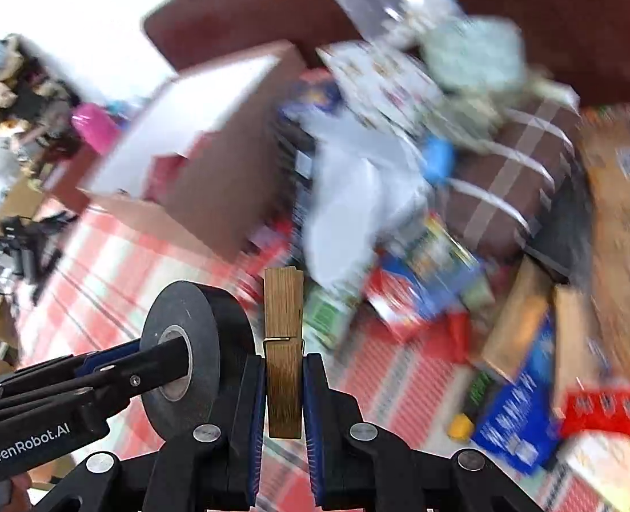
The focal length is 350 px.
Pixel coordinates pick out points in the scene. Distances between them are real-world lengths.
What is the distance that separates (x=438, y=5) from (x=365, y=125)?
5.04 inches

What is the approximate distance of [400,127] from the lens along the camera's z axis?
0.256 metres

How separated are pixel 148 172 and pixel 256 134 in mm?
294

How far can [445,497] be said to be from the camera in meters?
0.061

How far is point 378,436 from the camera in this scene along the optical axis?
0.242 feet

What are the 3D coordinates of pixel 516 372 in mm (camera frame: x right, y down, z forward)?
(133, 74, 194)

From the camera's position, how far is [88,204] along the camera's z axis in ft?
2.343

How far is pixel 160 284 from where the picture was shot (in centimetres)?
43.3

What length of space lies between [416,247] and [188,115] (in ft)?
1.669

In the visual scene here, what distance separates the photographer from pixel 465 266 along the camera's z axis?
0.230 meters

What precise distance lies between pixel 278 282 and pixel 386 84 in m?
0.219

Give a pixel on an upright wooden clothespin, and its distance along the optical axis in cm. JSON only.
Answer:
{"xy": [284, 341], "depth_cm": 11.1}

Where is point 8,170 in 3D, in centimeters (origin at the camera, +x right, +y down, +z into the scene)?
(-119.9, -36.2, 97.4)

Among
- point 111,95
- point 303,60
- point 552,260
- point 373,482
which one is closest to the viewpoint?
point 373,482

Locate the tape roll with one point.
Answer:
(200, 341)

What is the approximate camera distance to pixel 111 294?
47.7 centimetres

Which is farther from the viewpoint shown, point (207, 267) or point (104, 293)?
point (104, 293)

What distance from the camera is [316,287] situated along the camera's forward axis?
0.958 ft

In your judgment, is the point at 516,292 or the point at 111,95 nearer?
the point at 516,292
